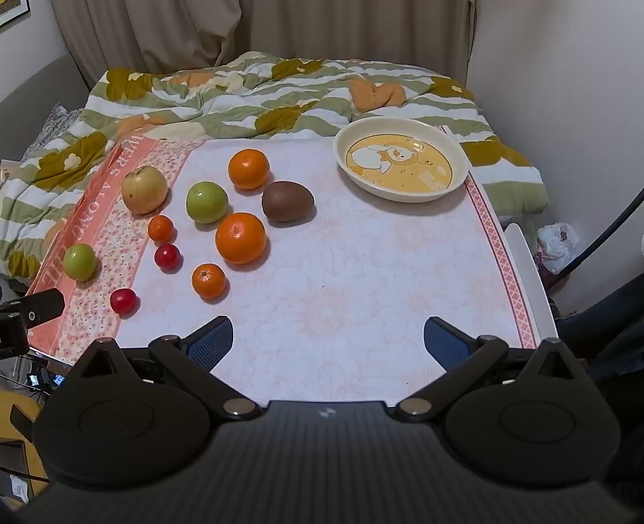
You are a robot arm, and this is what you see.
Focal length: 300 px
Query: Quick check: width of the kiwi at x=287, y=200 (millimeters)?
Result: 63
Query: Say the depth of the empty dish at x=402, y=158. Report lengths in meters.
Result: 0.440
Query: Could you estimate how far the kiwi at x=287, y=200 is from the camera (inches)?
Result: 13.8
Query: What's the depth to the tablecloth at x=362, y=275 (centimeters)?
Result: 32.4
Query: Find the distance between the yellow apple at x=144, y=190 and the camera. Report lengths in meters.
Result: 0.358
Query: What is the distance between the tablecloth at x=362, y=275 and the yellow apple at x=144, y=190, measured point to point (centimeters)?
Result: 31.3
